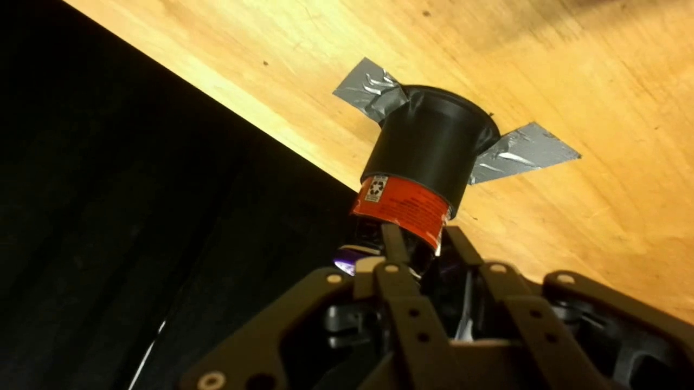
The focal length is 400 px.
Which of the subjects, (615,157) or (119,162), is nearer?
(615,157)

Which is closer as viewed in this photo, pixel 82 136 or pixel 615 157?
pixel 615 157

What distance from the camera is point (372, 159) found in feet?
0.983

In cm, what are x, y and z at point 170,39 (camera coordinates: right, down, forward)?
(-17.0, -15.1, 37.9)

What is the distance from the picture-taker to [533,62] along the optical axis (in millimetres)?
231

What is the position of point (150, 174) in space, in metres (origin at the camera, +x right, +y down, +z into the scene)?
(-0.349, -0.041, 0.704)

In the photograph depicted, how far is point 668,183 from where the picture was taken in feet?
0.937

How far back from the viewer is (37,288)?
622 mm

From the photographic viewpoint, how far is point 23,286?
2.009ft

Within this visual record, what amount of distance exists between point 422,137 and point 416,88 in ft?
0.130

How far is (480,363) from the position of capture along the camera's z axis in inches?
3.32

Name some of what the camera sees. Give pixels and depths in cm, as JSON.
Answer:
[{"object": "short black tube", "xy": [431, 137], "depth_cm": 28.1}, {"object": "orange-red label", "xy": [404, 202], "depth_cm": 26.5}]

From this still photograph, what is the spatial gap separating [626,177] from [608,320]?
24.5cm

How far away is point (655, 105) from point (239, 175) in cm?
68.2

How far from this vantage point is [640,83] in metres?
0.214

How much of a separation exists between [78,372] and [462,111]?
0.726 m

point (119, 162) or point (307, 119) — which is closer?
point (307, 119)

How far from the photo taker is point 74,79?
644 mm
